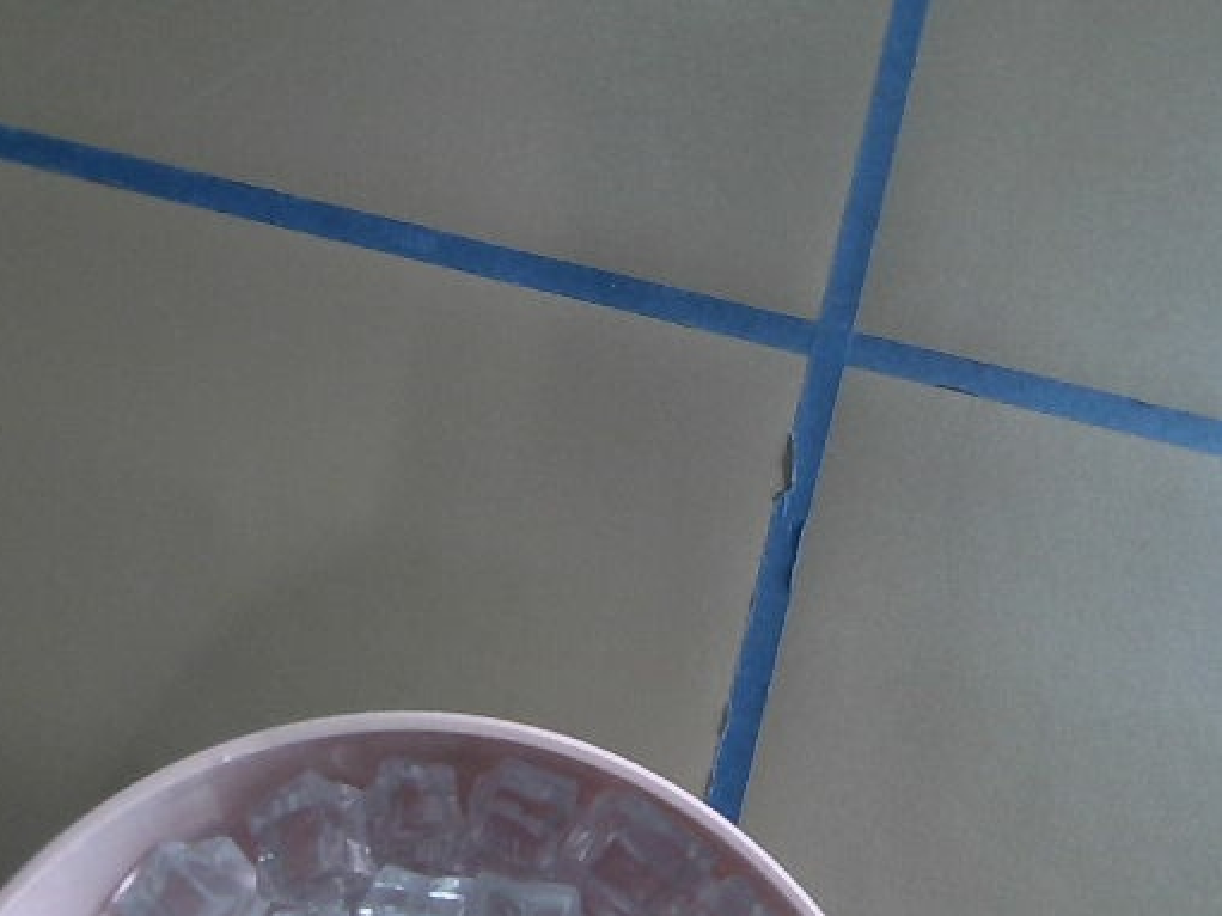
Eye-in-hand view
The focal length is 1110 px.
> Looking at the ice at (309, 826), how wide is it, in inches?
About 0.9 in.
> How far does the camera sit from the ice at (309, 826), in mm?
About 254 mm.
